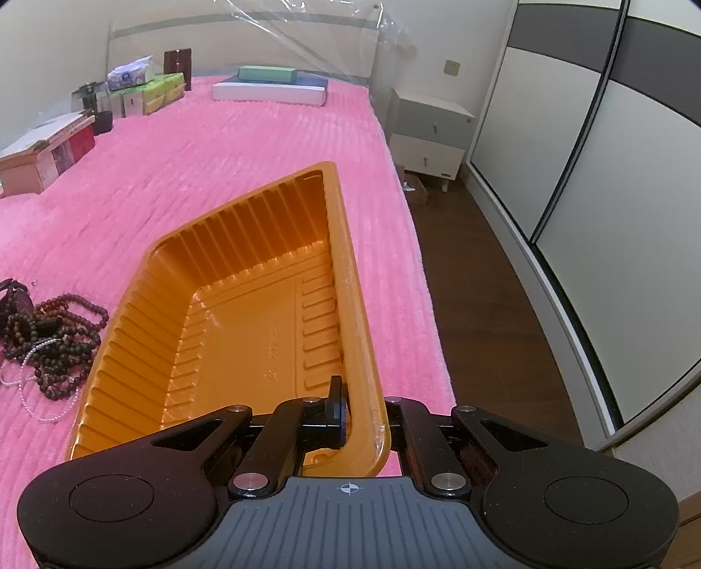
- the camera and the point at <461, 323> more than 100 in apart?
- no
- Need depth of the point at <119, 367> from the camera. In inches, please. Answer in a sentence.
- I'd say 7 in.
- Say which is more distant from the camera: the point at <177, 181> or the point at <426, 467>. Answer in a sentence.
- The point at <177, 181> sits farther back.
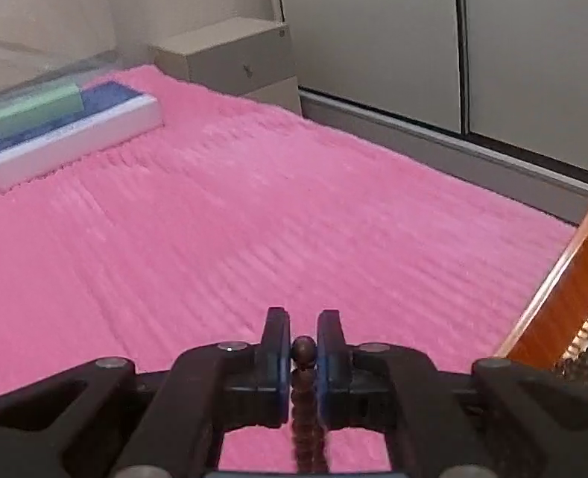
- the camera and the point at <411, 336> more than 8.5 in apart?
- yes
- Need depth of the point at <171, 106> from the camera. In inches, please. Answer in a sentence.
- I'd say 44 in.
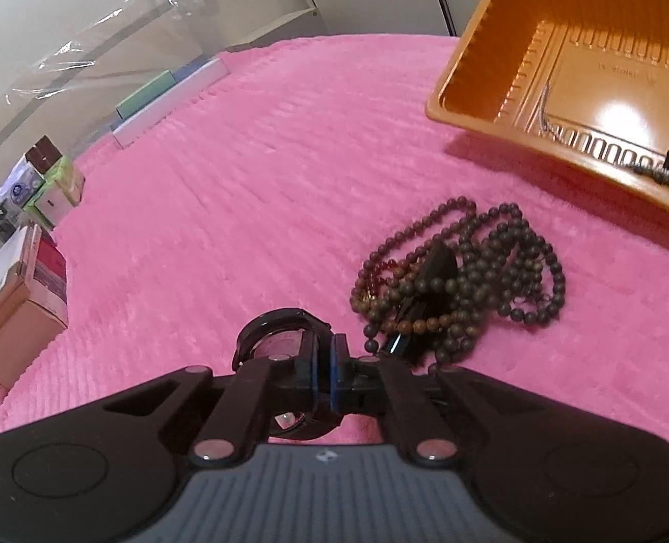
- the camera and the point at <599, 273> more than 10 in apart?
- no
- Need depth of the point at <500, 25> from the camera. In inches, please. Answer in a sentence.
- I'd say 11 in.
